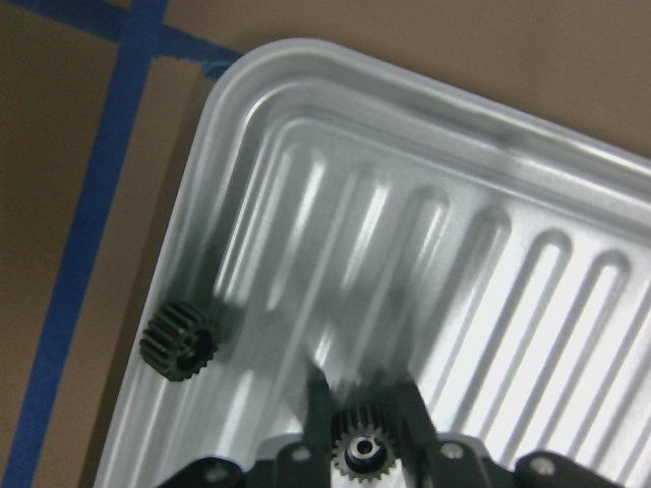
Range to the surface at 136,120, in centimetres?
It's about 14.3 centimetres away.
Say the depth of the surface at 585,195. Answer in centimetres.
I'd estimate 14.4 centimetres.
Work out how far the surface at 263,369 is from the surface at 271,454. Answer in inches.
The distance is about 1.6 inches.
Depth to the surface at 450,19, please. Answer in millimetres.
138 millimetres or so.
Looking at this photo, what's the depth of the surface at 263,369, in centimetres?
Roughly 15.4 centimetres.
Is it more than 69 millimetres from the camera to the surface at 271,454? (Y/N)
Y.
